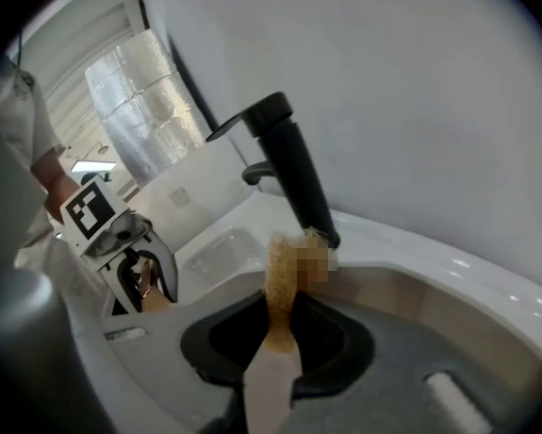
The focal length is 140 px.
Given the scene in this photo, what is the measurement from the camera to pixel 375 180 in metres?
0.143

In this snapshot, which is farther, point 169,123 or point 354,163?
point 169,123

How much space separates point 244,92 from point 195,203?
367 mm

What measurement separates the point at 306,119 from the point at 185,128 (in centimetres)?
50.6

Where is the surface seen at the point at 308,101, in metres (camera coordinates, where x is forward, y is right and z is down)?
(0.148, 0.045, -0.147)

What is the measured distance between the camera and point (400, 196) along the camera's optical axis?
124 mm

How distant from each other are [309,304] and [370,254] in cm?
10.3

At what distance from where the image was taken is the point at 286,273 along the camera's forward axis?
0.324ft

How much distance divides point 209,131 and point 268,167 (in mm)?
495

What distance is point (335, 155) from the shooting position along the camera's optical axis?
17.1 centimetres

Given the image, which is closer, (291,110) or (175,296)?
(291,110)

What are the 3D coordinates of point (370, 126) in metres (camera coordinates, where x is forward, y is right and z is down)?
(0.110, 0.099, -0.092)

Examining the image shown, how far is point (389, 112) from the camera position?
0.086 meters

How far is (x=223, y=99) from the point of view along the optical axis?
12.62 inches

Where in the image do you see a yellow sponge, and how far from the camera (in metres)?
[283, 278], 0.098 metres

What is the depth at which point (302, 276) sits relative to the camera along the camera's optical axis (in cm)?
10.5

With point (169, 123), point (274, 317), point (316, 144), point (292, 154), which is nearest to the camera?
point (274, 317)

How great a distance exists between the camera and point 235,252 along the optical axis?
14.34 inches
